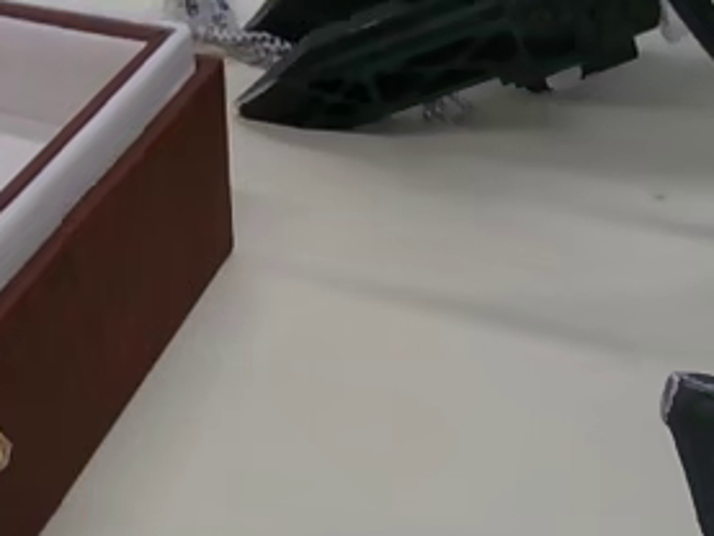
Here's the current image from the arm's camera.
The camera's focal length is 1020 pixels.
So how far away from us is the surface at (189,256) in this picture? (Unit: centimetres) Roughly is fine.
21
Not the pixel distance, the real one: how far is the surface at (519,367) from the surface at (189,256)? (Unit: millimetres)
71
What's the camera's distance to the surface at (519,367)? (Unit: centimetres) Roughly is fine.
21
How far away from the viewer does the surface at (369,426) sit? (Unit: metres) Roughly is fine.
0.20
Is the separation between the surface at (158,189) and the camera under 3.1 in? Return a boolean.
false
